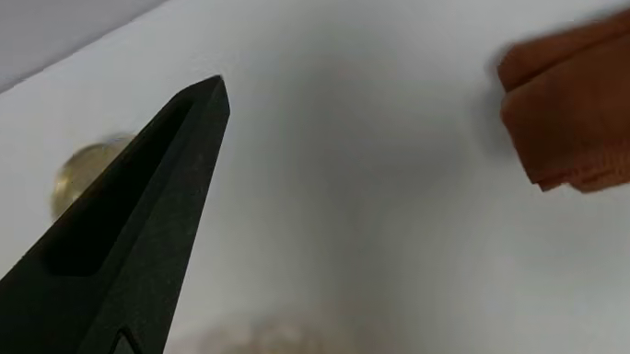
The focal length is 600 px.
Ranking the point at (149,81) and the point at (41,350) by distance from the camera, which comes out farther? Answer in a sentence. Out of the point at (149,81) and the point at (41,350), the one further from the camera is the point at (149,81).
Can you tell me which is farther away, the point at (27,325) or the point at (223,192)? Answer in a sentence. Of the point at (27,325) and the point at (223,192), the one with the larger depth is the point at (223,192).
What distance is the point at (301,106) from the camera at in centimeters? Answer in a sentence. The estimated depth of the point at (301,106) from the camera is 38.0 cm.
The point at (308,43) or the point at (550,211), which one's closer? Answer in a sentence. Checking the point at (550,211) against the point at (308,43), the one with less depth is the point at (550,211).
